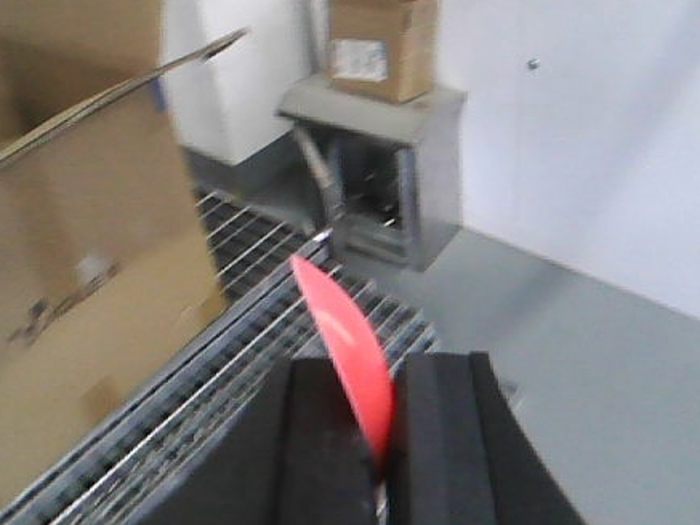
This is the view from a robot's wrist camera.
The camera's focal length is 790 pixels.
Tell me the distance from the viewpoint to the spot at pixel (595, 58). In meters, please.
1.37m.

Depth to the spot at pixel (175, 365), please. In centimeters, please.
129cm.

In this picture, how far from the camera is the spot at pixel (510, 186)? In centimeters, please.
168cm.

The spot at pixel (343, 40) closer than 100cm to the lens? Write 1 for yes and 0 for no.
0

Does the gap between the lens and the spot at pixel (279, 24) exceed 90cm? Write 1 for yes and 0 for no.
1

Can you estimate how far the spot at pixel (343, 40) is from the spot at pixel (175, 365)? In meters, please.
0.73m.

